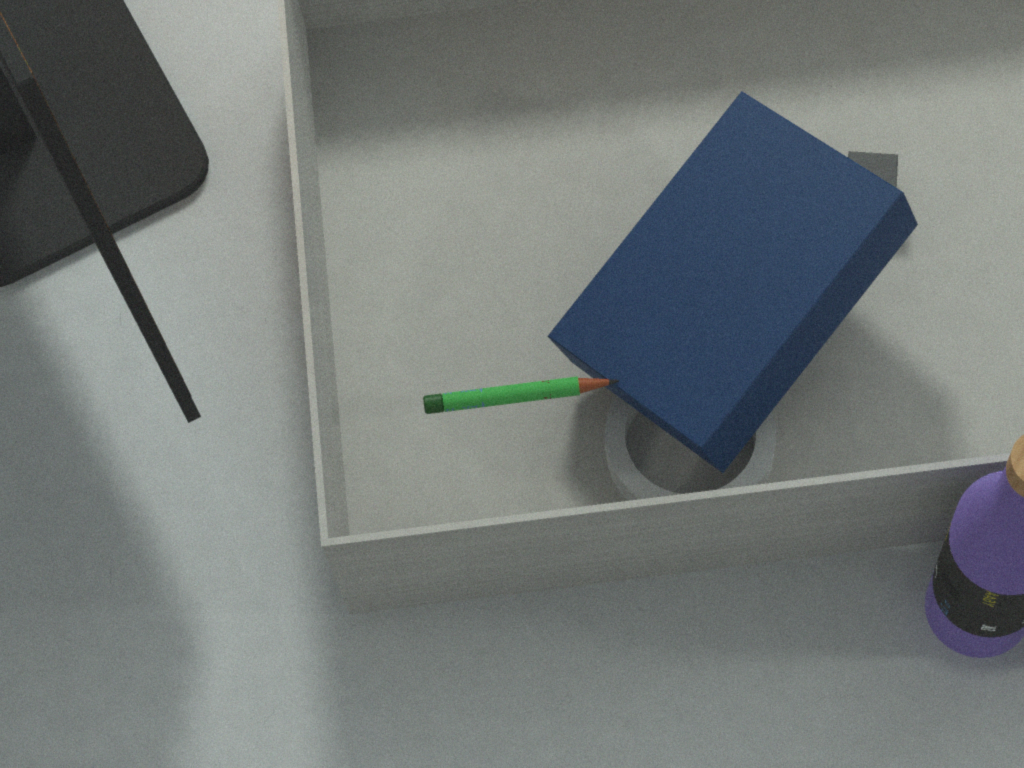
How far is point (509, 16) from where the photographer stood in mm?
1428

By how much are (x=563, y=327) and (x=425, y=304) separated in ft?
0.391

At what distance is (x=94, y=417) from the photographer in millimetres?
1337

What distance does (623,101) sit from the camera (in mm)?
1398

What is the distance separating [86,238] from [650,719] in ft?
1.512

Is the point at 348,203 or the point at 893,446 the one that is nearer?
the point at 893,446

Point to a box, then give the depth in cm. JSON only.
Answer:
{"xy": [734, 279], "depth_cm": 123.9}

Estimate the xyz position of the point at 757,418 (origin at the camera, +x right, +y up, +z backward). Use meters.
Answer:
(0.138, -0.019, -1.248)

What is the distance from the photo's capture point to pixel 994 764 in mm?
1221

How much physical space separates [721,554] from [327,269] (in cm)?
30.7

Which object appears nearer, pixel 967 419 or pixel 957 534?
pixel 957 534

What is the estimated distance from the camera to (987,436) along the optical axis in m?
1.294

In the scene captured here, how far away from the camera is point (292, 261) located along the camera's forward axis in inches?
53.95

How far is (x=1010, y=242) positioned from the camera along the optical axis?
134.3 centimetres

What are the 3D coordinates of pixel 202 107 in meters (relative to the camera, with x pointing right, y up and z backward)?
(-0.198, 0.177, -1.418)

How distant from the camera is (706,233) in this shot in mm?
1254

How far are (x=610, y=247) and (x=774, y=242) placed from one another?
0.148 metres

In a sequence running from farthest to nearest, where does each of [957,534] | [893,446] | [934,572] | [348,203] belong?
[348,203]
[893,446]
[934,572]
[957,534]
